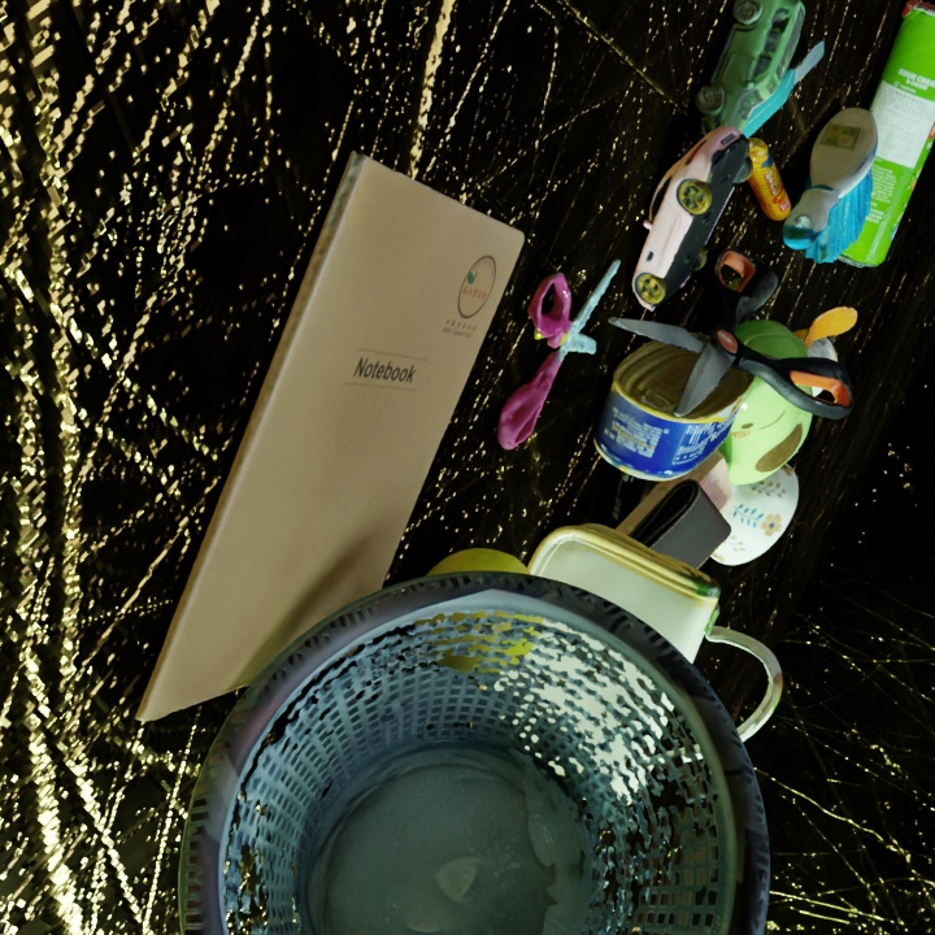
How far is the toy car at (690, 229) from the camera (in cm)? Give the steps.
Edges: (733, 126), (639, 304)
True size parallel to the image plane ≈ 11.6 cm
Apparent size = sqrt((733 - 639)^2 + (304 - 126)^2) = 201 px
Focal length ≈ 1190 px
Depth = focal length * true size / apparent size = 1190 * 11.6 / 201 = 68.7 cm
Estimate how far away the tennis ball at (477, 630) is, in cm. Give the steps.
Edges: (483, 547), (484, 671)
True size parallel to the image plane ≈ 6.2 cm
Apparent size = sqrt((484 - 483)^2 + (671 - 547)^2) = 124 px
Depth = focal length * true size / apparent size = 1190 * 6.2 / 124 = 59.5 cm
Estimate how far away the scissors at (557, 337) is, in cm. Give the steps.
Edges: (561, 272), (510, 450)
True size parallel to the image plane ≈ 9.7 cm
Apparent size = sqrt((561 - 510)^2 + (450 - 272)^2) = 185 px
Depth = focal length * true size / apparent size = 1190 * 9.7 / 185 = 62.4 cm
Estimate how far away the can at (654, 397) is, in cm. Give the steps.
Edges: (693, 352), (643, 479)
True size parallel to the image plane ≈ 8.9 cm
Apparent size = sqrt((693 - 643)^2 + (479 - 352)^2) = 136 px
Depth = focal length * true size / apparent size = 1190 * 8.9 / 136 = 77.9 cm
